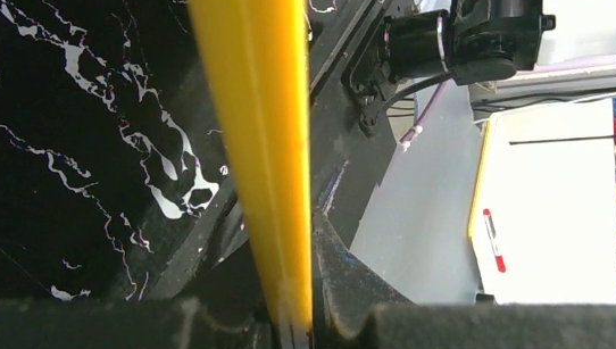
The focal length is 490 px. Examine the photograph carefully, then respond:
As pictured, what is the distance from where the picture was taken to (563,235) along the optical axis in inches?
110.45

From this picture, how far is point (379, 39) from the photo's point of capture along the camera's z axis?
0.47m

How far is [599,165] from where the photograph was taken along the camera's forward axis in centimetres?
303.9

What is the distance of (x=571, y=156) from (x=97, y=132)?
344.6 centimetres

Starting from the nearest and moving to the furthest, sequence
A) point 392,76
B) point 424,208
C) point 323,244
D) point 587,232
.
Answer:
point 323,244 → point 392,76 → point 424,208 → point 587,232

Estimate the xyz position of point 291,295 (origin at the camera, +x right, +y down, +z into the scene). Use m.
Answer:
(-0.003, 0.019, 0.078)

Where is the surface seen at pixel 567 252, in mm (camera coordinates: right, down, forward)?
(1441, 434, 2738)

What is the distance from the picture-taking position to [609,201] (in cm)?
285.6

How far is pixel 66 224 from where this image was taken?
0.21 metres

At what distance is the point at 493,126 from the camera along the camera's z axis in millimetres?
878

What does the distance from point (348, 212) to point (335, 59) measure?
130 millimetres

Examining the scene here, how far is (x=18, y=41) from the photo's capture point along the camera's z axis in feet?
0.62

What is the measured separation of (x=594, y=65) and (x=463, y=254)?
1.098 feet

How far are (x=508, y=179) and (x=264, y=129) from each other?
978mm

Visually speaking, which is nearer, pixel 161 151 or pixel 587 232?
pixel 161 151

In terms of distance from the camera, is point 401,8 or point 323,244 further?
point 401,8

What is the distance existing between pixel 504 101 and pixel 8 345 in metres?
0.84

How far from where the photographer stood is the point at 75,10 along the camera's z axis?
21.1 cm

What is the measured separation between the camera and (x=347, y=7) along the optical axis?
435 millimetres

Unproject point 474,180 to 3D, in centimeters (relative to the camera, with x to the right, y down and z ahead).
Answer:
(27.0, 0.9, 79.9)

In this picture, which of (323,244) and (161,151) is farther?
(161,151)

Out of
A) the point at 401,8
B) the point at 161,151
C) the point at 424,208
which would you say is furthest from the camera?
the point at 424,208

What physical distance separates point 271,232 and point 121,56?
0.641 ft
